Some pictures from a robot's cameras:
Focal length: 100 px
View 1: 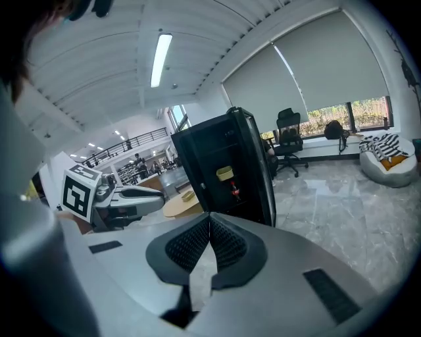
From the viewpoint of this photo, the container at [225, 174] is 62 cm away.
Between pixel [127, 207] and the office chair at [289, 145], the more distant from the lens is the office chair at [289, 145].
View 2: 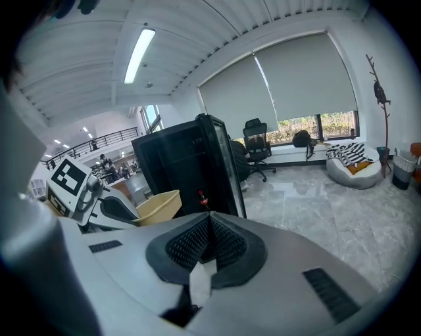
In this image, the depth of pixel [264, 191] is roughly 131 cm.
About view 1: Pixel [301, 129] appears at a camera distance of 148 cm.
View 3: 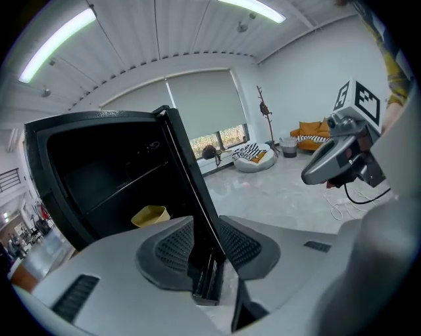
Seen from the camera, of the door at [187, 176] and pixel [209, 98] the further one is pixel [209, 98].
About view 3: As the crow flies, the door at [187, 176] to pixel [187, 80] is 258 cm.
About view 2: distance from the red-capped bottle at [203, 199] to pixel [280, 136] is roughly 212 cm
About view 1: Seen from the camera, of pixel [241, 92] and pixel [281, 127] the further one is pixel [241, 92].
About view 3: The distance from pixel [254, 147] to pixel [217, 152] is 88 cm.
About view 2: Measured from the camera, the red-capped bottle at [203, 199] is 64 cm away.
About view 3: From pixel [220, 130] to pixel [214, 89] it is 108 cm.
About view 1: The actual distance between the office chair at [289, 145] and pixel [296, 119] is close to 48 cm.
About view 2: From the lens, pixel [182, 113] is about 289 cm away.
